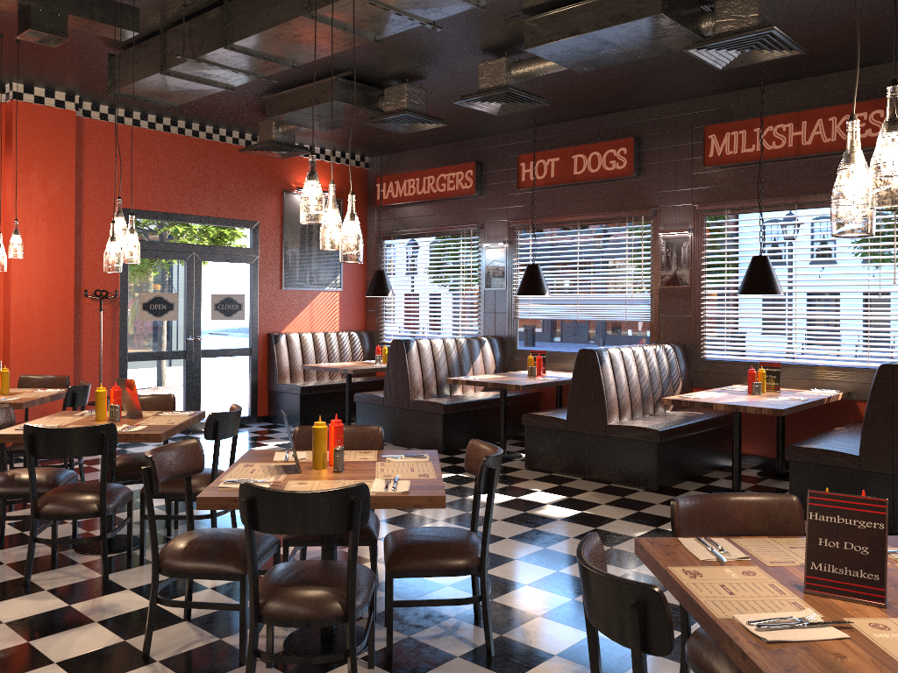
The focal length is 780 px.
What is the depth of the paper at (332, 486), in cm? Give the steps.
Edge pixels: (285, 486), (371, 485)
Actual size ≈ 34.6 cm
Size in pixels = √((371 - 285)² + (486 - 485)²) = 86 px
Distance = focal length × actual size / size in pixels = 780 × 34.6 / 86 = 313.8 cm
